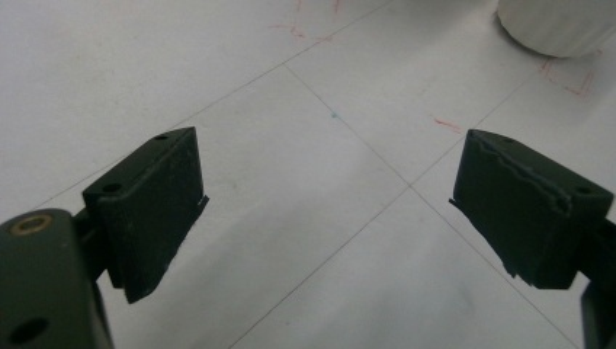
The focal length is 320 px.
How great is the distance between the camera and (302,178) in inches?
5.62

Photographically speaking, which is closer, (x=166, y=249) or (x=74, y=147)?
(x=166, y=249)

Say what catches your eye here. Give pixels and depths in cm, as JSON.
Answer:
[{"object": "cup", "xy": [558, 25], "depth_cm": 16.4}]

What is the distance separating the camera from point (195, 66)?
16.7 centimetres

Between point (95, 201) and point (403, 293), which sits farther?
point (403, 293)

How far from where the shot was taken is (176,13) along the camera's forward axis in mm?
183

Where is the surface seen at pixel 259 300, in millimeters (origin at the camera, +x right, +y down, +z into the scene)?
(-18, 47, 119)

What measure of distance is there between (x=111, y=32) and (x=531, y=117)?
0.23m

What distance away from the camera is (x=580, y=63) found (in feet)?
0.60

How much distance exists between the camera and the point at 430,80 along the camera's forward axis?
17.3 cm

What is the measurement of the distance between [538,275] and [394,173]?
82 millimetres

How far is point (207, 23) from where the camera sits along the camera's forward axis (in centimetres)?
18.1

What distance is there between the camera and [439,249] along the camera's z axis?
132 mm

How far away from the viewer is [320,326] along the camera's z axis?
0.382 feet

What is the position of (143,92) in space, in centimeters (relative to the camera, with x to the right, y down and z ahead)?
(-8.3, -4.1, 15.7)

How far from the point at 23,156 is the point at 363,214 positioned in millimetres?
152

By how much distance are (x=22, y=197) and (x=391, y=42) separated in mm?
195

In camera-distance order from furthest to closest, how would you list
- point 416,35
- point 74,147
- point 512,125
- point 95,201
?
point 416,35 > point 512,125 > point 74,147 > point 95,201
